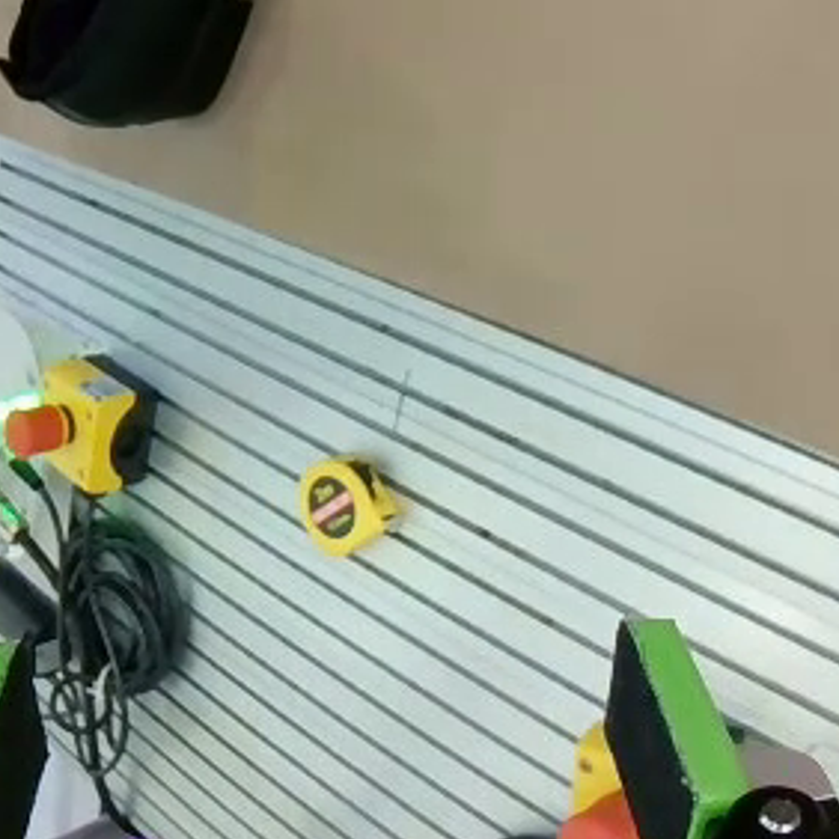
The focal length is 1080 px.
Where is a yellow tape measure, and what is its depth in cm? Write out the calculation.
Pixel: (349, 501)
Edge pixels: (316, 465), (373, 542)
Size in pixels = sqrt((373 - 316)**2 + (542 - 465)**2) = 96 px
True size ~ 5.9 cm
Distance = focal length * true size / size in pixels = 1080 * 5.9 / 96 = 66.4 cm
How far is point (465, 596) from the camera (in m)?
0.626
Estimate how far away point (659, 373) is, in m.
0.377
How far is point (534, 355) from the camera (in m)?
0.574
